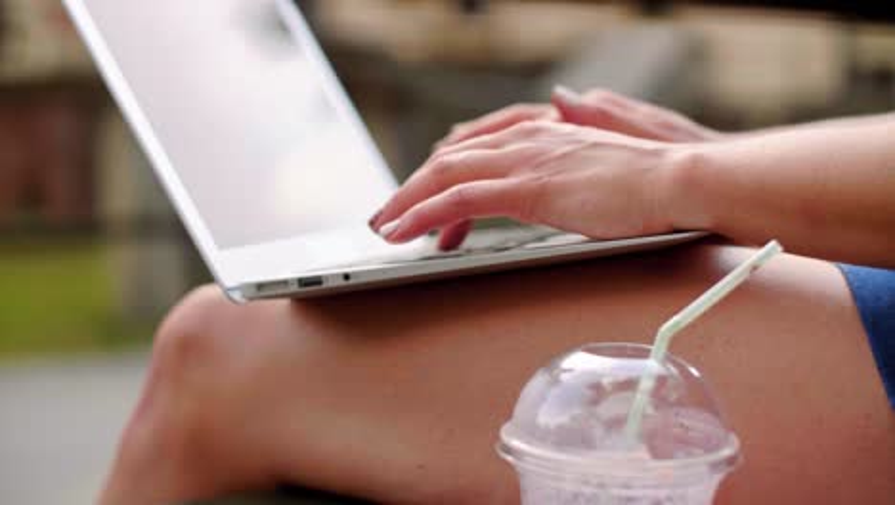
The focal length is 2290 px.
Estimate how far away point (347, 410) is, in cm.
113.9
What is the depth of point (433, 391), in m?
1.119
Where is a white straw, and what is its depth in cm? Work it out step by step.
Pixel: (689, 320)
Opposite edges: (626, 433), (771, 241)
Apparent size = sqrt((771 - 626)^2 + (433 - 241)^2) = 241 px
Real size: about 9.7 cm
Distance from the camera = focal length * real size / apparent size = 2290 * 9.7 / 241 = 92.2 cm
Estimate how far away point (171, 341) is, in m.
1.227
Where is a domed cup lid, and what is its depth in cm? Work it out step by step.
Pixel: (601, 414)
Opposite edges: (513, 412), (731, 431)
Apparent size = sqrt((731 - 513)^2 + (431 - 412)^2) = 219 px
Real size: about 8.7 cm
Distance from the camera = focal length * real size / apparent size = 2290 * 8.7 / 219 = 91.0 cm
